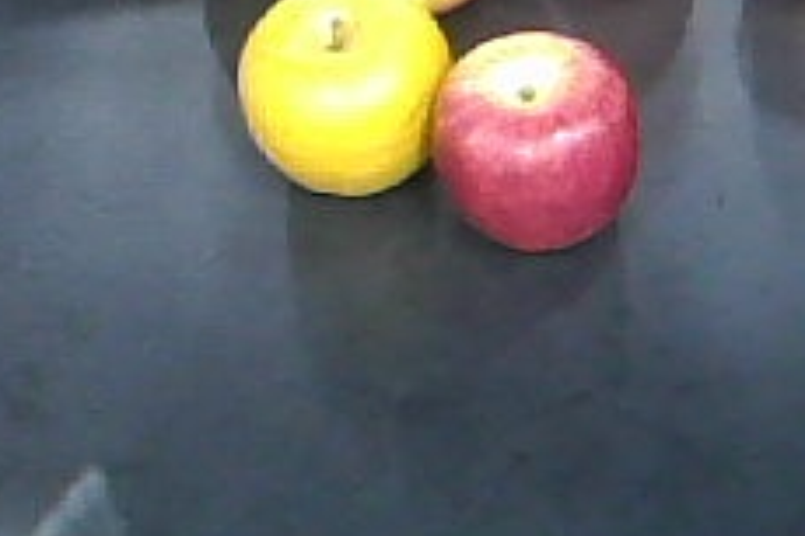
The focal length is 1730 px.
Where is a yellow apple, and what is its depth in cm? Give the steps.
Position in the image: (341, 68)
Opposite edges: (239, 89), (435, 89)
Span in pixels = 435 - 239 = 196 px
Physical span ≈ 7.2 cm
Depth = focal length * physical span / span in pixels = 1730 * 7.2 / 196 = 63.6 cm
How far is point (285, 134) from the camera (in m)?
0.63
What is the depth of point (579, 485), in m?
0.58
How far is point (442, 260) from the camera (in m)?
0.64
